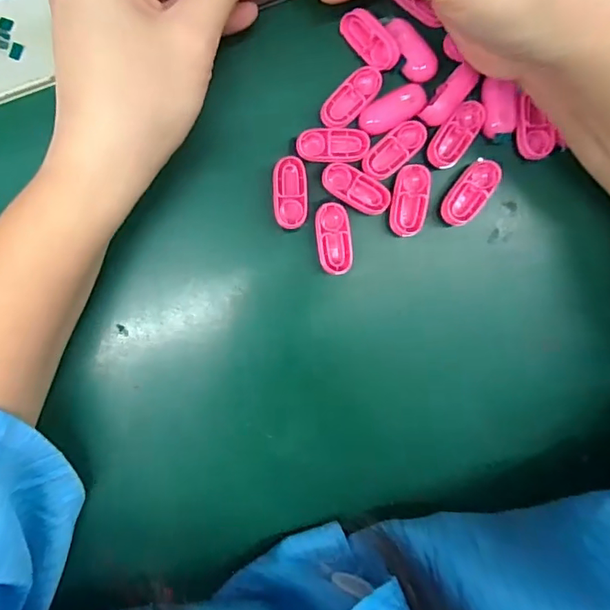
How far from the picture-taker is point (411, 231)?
24.5 cm

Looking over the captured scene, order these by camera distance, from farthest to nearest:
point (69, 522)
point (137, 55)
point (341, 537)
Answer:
point (341, 537)
point (69, 522)
point (137, 55)

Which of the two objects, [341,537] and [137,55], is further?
[341,537]

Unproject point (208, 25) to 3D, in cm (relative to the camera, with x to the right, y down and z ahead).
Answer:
(-3.5, -10.2, 16.6)

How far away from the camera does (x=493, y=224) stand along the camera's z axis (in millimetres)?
257

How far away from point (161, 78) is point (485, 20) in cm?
11.9

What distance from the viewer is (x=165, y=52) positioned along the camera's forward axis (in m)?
0.159

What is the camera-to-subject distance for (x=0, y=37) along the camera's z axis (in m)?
0.217

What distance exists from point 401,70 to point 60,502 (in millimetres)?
261

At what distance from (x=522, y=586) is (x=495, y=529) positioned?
0.031 metres

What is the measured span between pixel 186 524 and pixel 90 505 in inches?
1.95

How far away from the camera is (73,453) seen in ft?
0.792

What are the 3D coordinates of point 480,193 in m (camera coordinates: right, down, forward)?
(0.080, -0.055, 0.245)

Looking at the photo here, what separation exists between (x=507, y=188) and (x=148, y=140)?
0.176 metres

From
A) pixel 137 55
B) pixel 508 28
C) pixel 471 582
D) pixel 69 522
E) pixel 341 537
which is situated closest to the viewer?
pixel 137 55

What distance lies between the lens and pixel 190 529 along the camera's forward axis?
260 mm

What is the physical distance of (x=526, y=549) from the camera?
0.210m

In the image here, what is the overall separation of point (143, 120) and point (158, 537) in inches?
8.02

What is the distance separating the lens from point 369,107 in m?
0.237

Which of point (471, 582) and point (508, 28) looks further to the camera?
point (471, 582)

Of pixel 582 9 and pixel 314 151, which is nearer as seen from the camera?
pixel 582 9

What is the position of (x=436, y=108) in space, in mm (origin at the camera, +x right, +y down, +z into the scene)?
(59, -94, 237)

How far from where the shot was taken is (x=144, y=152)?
6.68 inches
